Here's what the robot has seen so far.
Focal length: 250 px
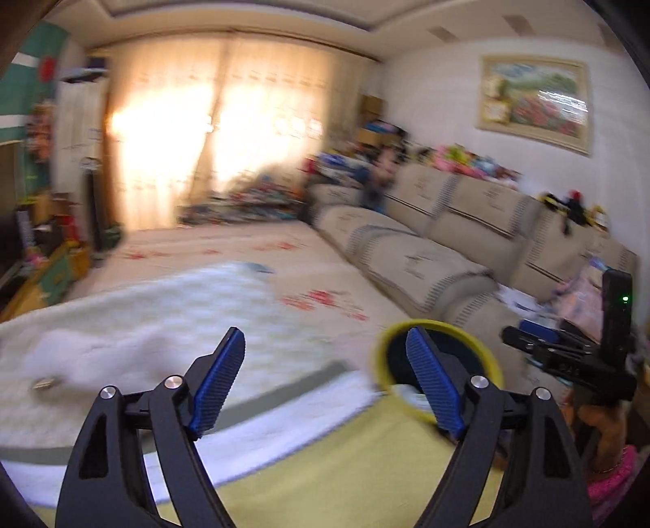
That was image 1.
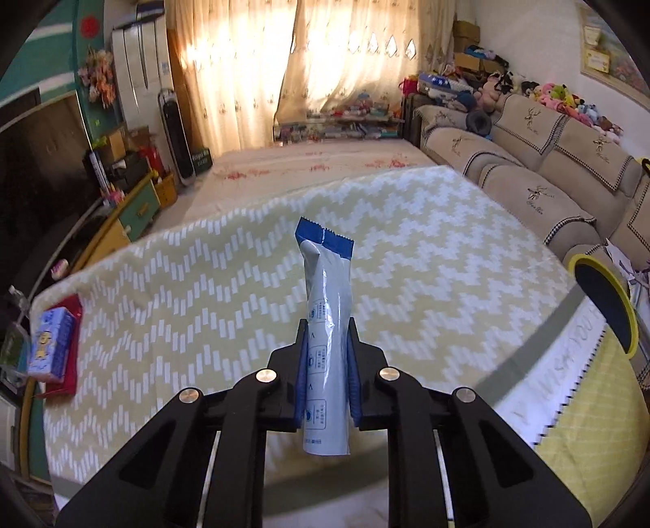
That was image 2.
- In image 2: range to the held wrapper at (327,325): 0.3 feet
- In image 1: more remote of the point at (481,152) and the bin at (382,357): The point at (481,152)
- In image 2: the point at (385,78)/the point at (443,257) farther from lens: The point at (385,78)
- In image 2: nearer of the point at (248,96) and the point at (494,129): The point at (494,129)
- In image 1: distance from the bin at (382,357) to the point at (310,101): 9.3 feet
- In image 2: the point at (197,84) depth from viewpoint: 5.7 feet
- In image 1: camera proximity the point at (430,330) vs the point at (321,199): The point at (430,330)
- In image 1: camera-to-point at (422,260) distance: 4.0 feet
